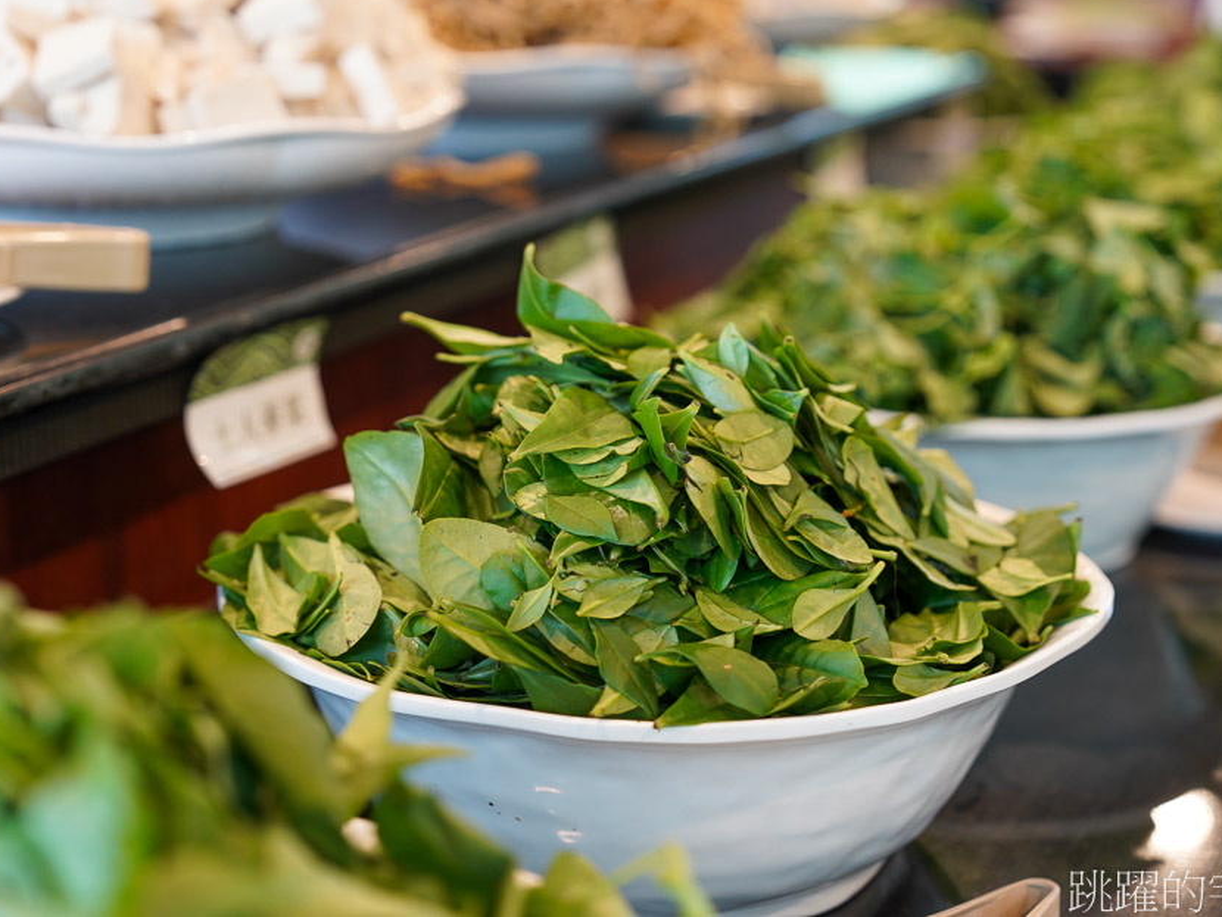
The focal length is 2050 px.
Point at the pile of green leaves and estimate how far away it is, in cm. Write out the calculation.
Location: (645, 537)
Opposite edges: (225, 537), (1072, 560)
Span in the image = sqrt((1072 - 225)^2 + (560 - 537)^2) = 847 px
True span: about 29.9 cm
Depth = focal length * true span / span in the image = 2050 * 29.9 / 847 = 72.4 cm
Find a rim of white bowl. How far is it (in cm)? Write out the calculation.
Location: (714, 730)
Opposite edges: (273, 664), (1112, 613)
Span in the image = sqrt((1112 - 273)^2 + (664 - 613)^2) = 841 px
True span: about 28.1 cm
Depth = focal length * true span / span in the image = 2050 * 28.1 / 841 = 68.5 cm
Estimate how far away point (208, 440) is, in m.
0.89
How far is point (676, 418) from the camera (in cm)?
70.9
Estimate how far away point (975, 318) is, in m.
1.01
